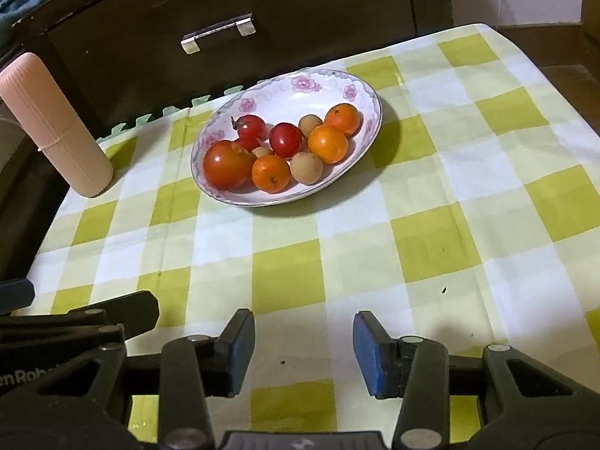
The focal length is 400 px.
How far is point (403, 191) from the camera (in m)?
0.315
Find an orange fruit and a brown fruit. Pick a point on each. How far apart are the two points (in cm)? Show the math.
Orange fruit: pixel (327, 143), depth: about 32.8 cm
Brown fruit: pixel (306, 167), depth: about 32.4 cm
Difference across the image: about 2.7 cm
Depth difference = 32.8 - 32.4 = 0.4 cm
Straight-line distance = sqrt(difference across the image^2 + depth difference^2) = sqrt(2.7^2 + 0.4^2) = 2.7 cm
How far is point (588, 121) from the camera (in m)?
0.665
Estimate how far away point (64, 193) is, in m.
0.486
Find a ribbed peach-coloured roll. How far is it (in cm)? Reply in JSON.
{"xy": [28, 87], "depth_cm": 31.4}
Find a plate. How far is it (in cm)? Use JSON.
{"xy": [282, 99], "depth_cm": 41.5}
